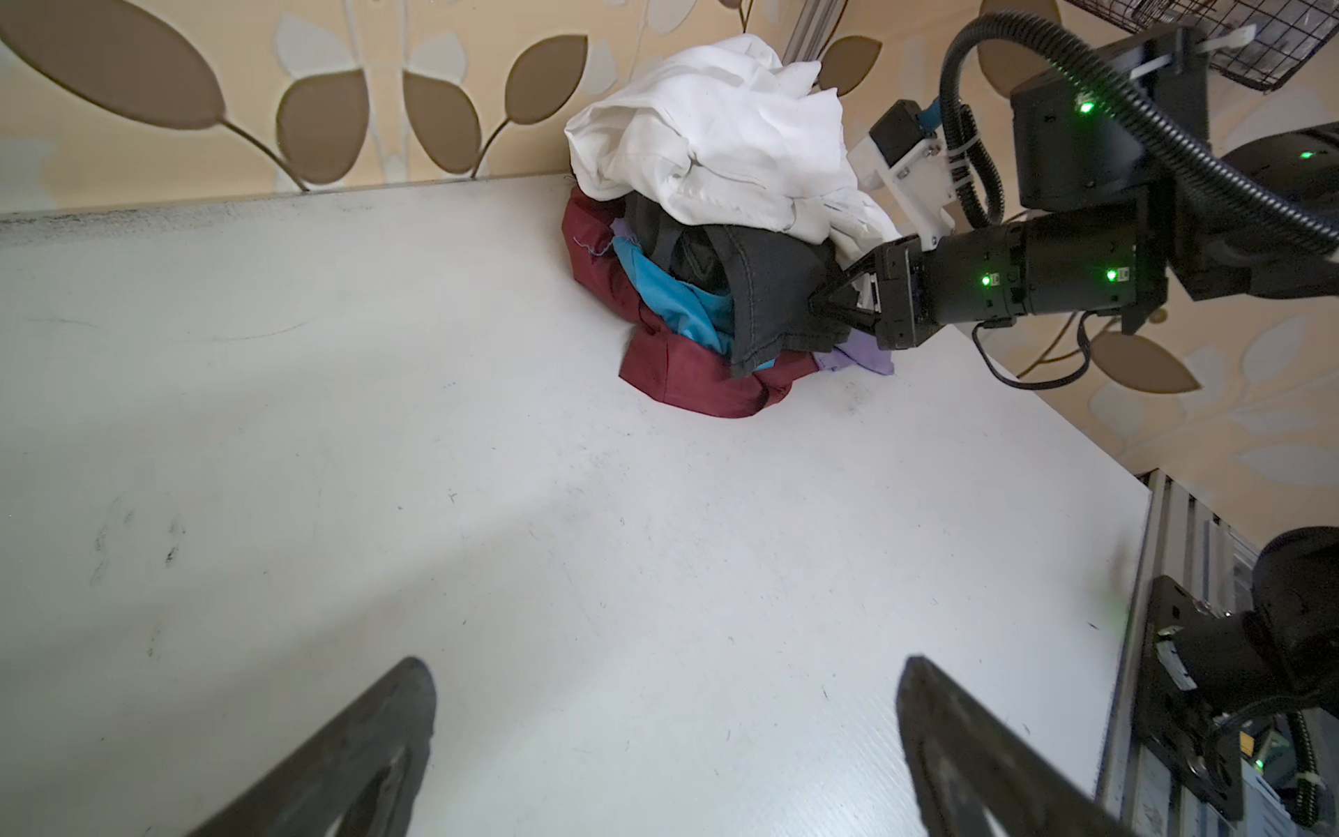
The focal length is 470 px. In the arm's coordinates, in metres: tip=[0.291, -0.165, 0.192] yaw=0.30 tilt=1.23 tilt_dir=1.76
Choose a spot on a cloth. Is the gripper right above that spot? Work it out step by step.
Cloth: at (768, 291)
Where the gripper would land: (553, 800)
Error right in the picture ≈ 0.116 m
Error up in the picture ≈ 0.302 m
Picture right, in the arm's axes = (cos(yaw), sin(yaw)) = (cos(0.30), sin(0.30)) = (0.955, 0.296)
Picture up, in the arm's axes = (-sin(yaw), cos(yaw)) = (-0.296, 0.955)
Move = error right * picture right + error up * picture up = 0.116 * (0.955, 0.296) + 0.302 * (-0.296, 0.955) = (0.021, 0.323) m
Goal = tip + move = (0.291, -0.165) + (0.021, 0.323) = (0.312, 0.158) m
Length of the move = sqrt(0.021^2 + 0.323^2) = 0.324 m
Lined up (within 0.02 m)? 0.324 >= 0.02, so no
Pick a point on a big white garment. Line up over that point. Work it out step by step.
Big white garment: at (709, 144)
Where the gripper would land: (553, 800)
Error right in the picture ≈ 0.046 m
Error up in the picture ≈ 0.371 m
Picture right, in the arm's axes = (cos(yaw), sin(yaw)) = (cos(0.30), sin(0.30)) = (0.955, 0.296)
Picture up, in the arm's axes = (-sin(yaw), cos(yaw)) = (-0.296, 0.955)
Move = error right * picture right + error up * picture up = 0.046 * (0.955, 0.296) + 0.371 * (-0.296, 0.955) = (-0.066, 0.368) m
Goal = tip + move = (0.291, -0.165) + (-0.066, 0.368) = (0.225, 0.203) m
Length of the move = sqrt((-0.066)^2 + 0.368^2) = 0.374 m
Lined up already (within 0.02 m)? 0.374 >= 0.02, so no
